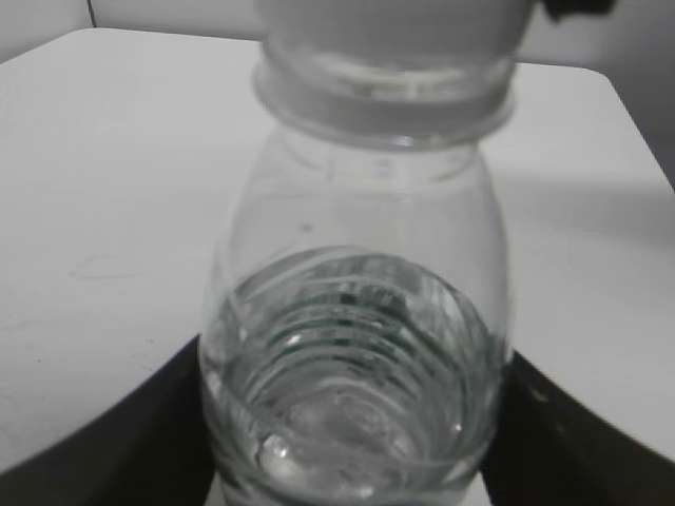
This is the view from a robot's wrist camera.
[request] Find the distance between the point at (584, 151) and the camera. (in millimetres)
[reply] Maybe 349mm.
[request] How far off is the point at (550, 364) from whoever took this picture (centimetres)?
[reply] I'd say 20.6cm.
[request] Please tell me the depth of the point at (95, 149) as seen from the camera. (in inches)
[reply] Close to 13.4in.
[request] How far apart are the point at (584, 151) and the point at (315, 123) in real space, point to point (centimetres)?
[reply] Roughly 18.7cm in a straight line.
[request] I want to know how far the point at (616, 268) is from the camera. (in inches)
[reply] Depth: 9.9in.
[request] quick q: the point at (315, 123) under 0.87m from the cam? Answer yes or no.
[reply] Yes
